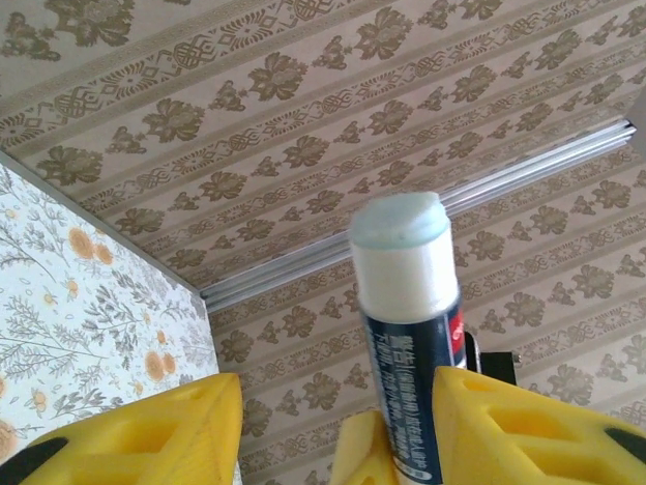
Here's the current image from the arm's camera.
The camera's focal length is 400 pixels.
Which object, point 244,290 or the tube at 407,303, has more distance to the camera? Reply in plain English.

Between point 244,290 and the tube at 407,303, the more distant from the lens is point 244,290.

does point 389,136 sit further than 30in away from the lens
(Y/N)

N.

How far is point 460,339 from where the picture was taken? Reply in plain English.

The distance from the camera to point 460,339 is 3.9in.

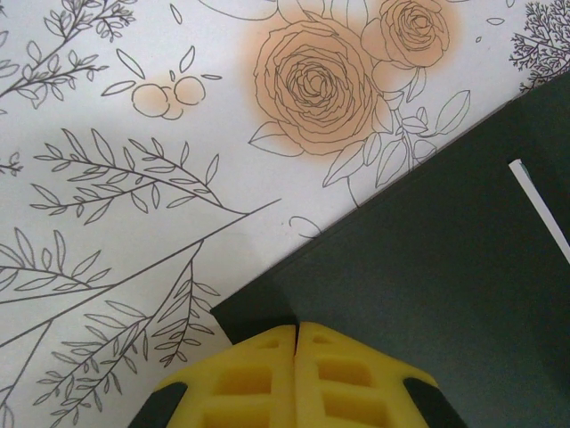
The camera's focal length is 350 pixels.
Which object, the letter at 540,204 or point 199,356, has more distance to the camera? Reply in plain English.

Between the letter at 540,204 and point 199,356, the more distant from the lens is the letter at 540,204.

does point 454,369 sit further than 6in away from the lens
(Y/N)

N.

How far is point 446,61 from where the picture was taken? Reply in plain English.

The distance from the camera to point 446,61 is 4.6in.

